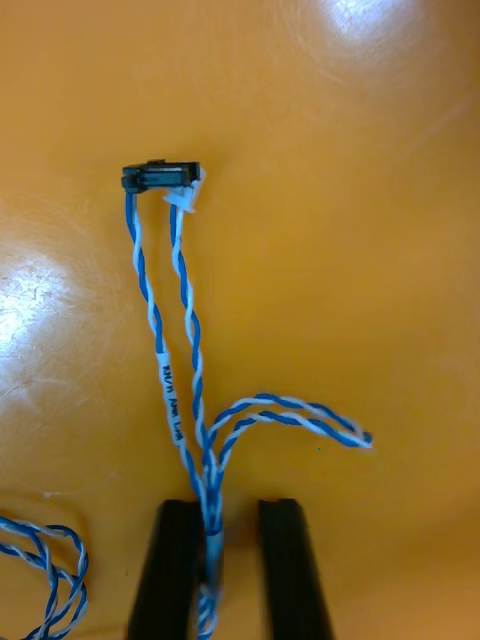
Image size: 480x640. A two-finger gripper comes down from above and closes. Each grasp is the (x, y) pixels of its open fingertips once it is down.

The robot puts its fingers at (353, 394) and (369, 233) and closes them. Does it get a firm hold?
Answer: No

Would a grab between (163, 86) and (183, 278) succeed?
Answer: Yes

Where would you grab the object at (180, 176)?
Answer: [[160, 99], [170, 268]]

